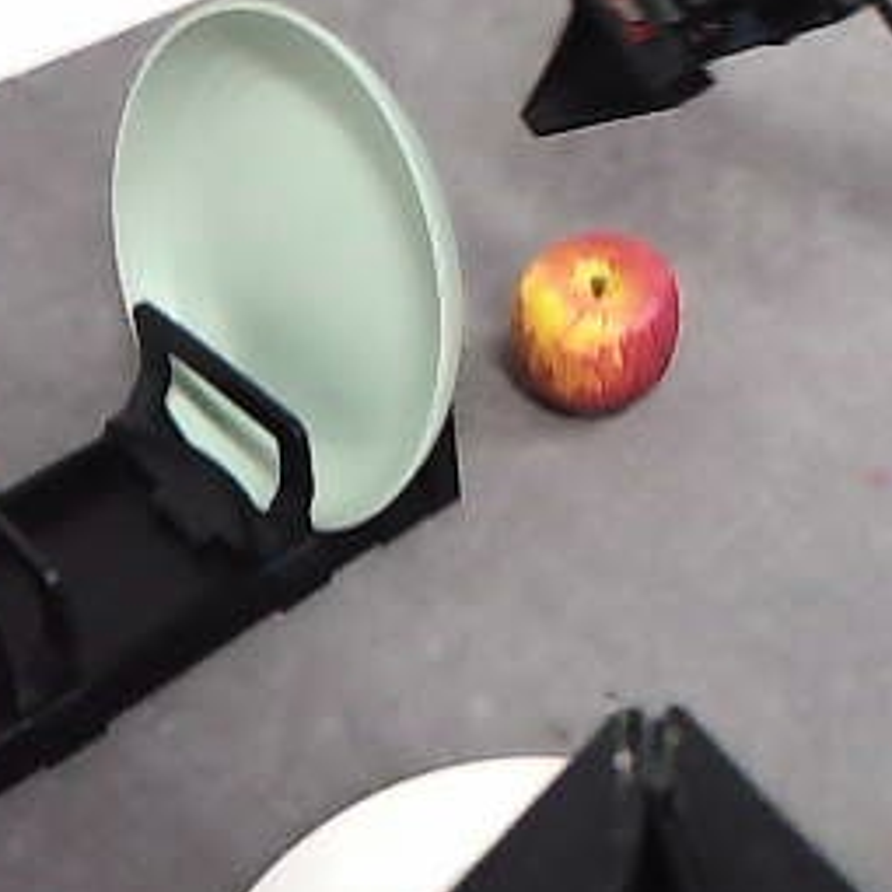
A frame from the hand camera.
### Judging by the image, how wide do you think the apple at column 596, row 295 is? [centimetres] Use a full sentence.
To grasp the apple at column 596, row 295, the gripper must open about 6.9 centimetres.

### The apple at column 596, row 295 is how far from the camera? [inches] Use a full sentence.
The distance between the lens and the apple at column 596, row 295 is 25.9 inches.

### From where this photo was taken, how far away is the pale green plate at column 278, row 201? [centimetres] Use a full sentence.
Seen from the camera, the pale green plate at column 278, row 201 lies at a depth of 62.0 centimetres.

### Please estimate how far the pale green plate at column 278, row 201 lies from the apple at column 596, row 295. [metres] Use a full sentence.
The distance separating the pale green plate at column 278, row 201 and the apple at column 596, row 295 is roughly 0.133 metres.

